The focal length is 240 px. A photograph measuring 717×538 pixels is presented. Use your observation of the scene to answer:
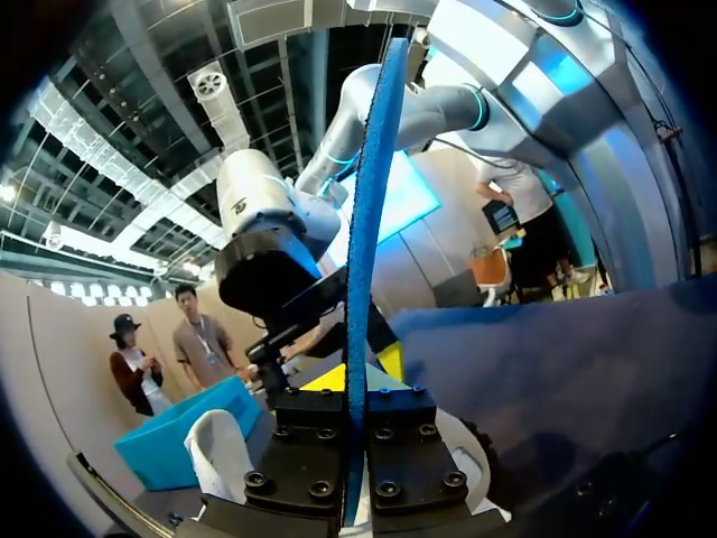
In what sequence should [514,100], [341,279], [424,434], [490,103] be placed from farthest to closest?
[490,103], [514,100], [341,279], [424,434]

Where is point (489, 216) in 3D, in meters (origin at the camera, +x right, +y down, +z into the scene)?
(1.499, -0.654, 2.332)

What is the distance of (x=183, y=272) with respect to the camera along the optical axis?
212.36 inches

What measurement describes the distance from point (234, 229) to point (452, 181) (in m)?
2.67

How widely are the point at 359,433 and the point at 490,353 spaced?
310mm

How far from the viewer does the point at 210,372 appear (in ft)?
4.95

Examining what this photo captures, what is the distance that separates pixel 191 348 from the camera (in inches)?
58.44

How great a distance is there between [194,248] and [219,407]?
6.59 meters

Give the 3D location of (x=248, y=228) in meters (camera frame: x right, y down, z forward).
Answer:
(-0.112, -0.048, 0.224)

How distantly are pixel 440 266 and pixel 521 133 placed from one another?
1766 mm

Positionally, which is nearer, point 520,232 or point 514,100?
point 514,100

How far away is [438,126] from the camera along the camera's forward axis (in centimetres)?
37.1

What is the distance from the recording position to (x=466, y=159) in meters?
2.56

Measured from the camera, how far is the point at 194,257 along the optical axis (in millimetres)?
5490

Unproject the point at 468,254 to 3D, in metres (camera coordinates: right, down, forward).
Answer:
(1.103, -0.193, 2.146)

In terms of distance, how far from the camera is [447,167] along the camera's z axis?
2.42 m

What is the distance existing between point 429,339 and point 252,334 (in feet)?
7.57

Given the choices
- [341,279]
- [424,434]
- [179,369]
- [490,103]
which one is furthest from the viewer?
[179,369]

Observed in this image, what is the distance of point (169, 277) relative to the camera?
17.263 feet

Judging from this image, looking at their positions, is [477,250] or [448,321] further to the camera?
[477,250]

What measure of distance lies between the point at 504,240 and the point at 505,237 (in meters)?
0.04

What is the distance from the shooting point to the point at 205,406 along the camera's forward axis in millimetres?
365

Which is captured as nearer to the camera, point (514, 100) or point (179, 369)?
point (514, 100)
